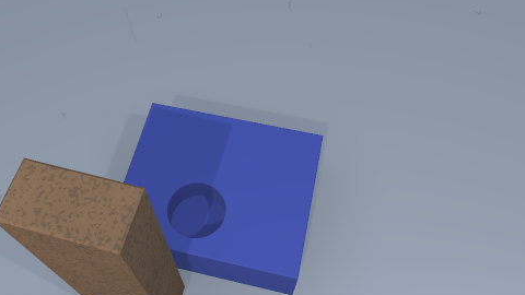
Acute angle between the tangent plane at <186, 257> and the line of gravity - 1°
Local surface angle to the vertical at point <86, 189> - 90°
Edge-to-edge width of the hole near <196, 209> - 2.7 centimeters
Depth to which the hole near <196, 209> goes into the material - 1.6 centimeters
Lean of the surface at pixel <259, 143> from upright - 90°
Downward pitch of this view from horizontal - 62°
